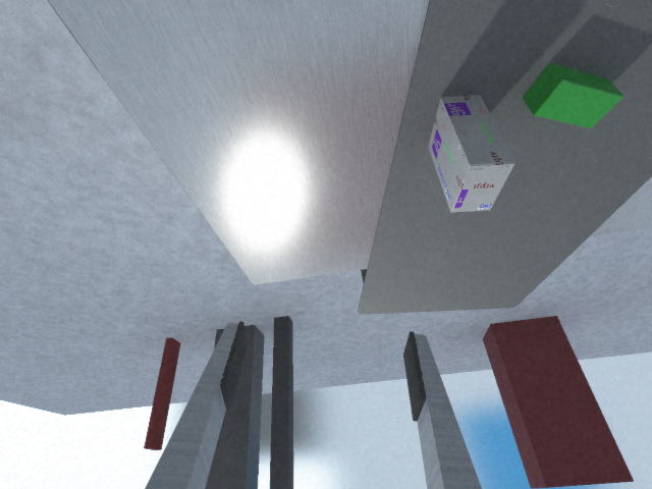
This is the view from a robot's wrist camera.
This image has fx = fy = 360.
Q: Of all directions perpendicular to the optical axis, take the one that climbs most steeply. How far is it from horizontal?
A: 55 degrees.
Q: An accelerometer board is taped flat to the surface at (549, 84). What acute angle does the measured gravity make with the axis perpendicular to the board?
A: 90 degrees.
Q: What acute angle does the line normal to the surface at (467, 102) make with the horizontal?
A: 0 degrees.
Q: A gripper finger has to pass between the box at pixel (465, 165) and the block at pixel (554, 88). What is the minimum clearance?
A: 1.2 inches.
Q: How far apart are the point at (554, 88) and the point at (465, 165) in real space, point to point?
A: 3.1 inches.
